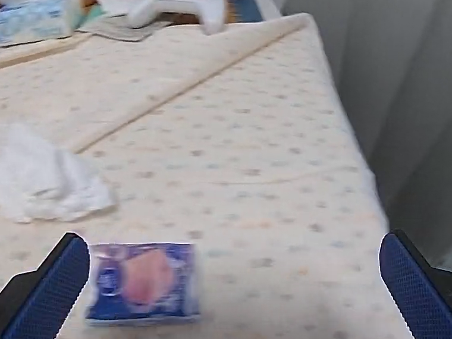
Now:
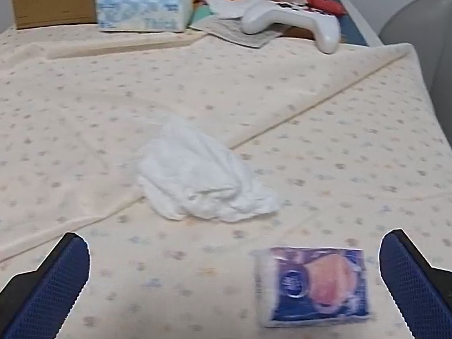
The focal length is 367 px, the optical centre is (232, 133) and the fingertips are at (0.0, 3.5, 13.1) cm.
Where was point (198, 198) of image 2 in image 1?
[34, 200]
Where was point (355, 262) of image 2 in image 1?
[178, 258]
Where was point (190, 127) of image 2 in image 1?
[33, 132]
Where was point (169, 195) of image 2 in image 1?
[13, 199]
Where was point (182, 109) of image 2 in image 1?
[49, 113]
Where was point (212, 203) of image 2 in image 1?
[46, 203]
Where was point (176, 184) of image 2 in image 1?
[17, 188]
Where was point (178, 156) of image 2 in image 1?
[18, 161]
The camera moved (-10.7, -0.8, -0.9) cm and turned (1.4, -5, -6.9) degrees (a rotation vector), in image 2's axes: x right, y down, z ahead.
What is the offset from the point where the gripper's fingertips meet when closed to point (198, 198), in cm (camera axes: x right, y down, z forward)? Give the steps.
Match in image 1: (34, 200)
Lens distortion: too large to triangulate
Depth ≈ 26.2 cm
Right of the camera = (x - centre x) × depth / focal length = (198 - 232) × 26.2 / 367 = -2.4 cm
Down from the camera = (y - centre y) × depth / focal length = (198 - 133) × 26.2 / 367 = 4.6 cm
From the fingertips = (right, down, depth) - fingertips = (-2.4, 4.6, 26.2) - (0.0, 3.5, 13.1) = (-2.4, 1.1, 13.1) cm
Between the fingers? no
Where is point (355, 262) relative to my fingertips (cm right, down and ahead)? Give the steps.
Match in image 1: (178, 258)
Lens distortion: too large to triangulate
Depth ≈ 22.5 cm
Right of the camera ≈ 8.2 cm
Down from the camera ≈ 8.7 cm
From the fingertips = (right, down, depth) - fingertips = (8.2, 8.7, 22.5) - (0.0, 3.5, 13.1) = (8.2, 5.2, 9.4) cm
Between the fingers? no
